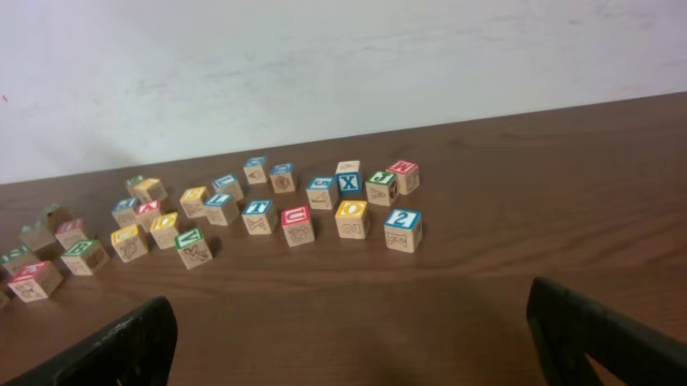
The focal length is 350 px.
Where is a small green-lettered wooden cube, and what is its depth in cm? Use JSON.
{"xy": [191, 246], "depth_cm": 37.7}
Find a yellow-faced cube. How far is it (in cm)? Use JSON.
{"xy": [130, 245], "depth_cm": 41.2}
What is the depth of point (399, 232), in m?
0.339
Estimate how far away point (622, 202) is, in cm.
35.5
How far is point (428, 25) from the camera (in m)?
0.520
